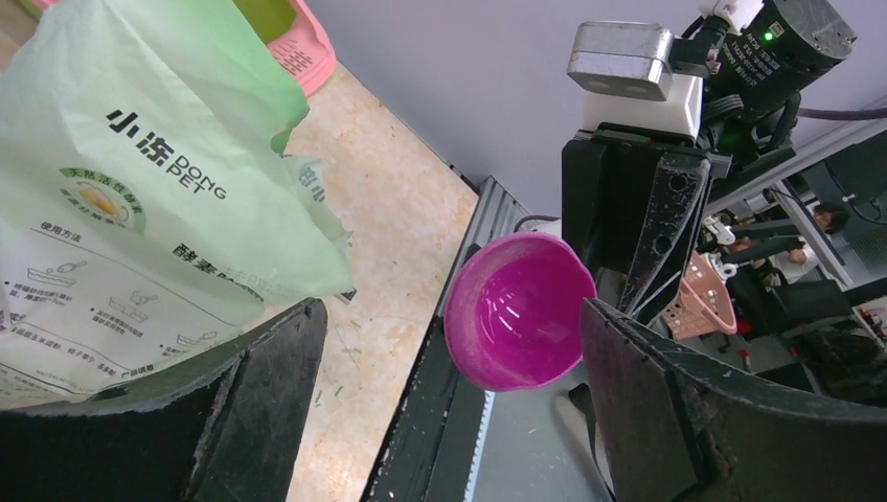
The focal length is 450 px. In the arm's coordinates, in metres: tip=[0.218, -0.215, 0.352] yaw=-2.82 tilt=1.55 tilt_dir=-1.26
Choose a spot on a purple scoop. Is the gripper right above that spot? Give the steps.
Purple scoop: at (525, 282)
Where the gripper would land: (198, 484)
Offset right in the image: about 0.047 m
Offset up in the image: about 0.034 m
Image right, in the arm's axes = (cos(yaw), sin(yaw)) = (cos(-2.82), sin(-2.82)) = (-0.949, -0.316)
Image up, in the arm's axes = (-sin(yaw), cos(yaw)) = (0.316, -0.949)
Move = offset right * image right + offset up * image up = 0.047 * (-0.949, -0.316) + 0.034 * (0.316, -0.949) = (-0.034, -0.047) m
Goal = tip + move = (0.218, -0.215) + (-0.034, -0.047) = (0.184, -0.262) m
Length of the move = sqrt((-0.034)^2 + (-0.047)^2) = 0.058 m
Lined up (within 0.02 m)? 0.058 >= 0.02, so no
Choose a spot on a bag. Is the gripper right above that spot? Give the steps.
Bag: at (174, 232)
Where the gripper would land: (198, 484)
Offset right in the image: about -0.088 m
Offset up in the image: about 0.085 m
Image right, in the arm's axes = (cos(yaw), sin(yaw)) = (cos(-2.82), sin(-2.82)) = (-0.949, -0.316)
Image up, in the arm's axes = (-sin(yaw), cos(yaw)) = (0.316, -0.949)
Move = offset right * image right + offset up * image up = -0.088 * (-0.949, -0.316) + 0.085 * (0.316, -0.949) = (0.110, -0.053) m
Goal = tip + move = (0.218, -0.215) + (0.110, -0.053) = (0.328, -0.268) m
Length of the move = sqrt(0.110^2 + (-0.053)^2) = 0.122 m
Lined up (within 0.02 m)? 0.122 >= 0.02, so no
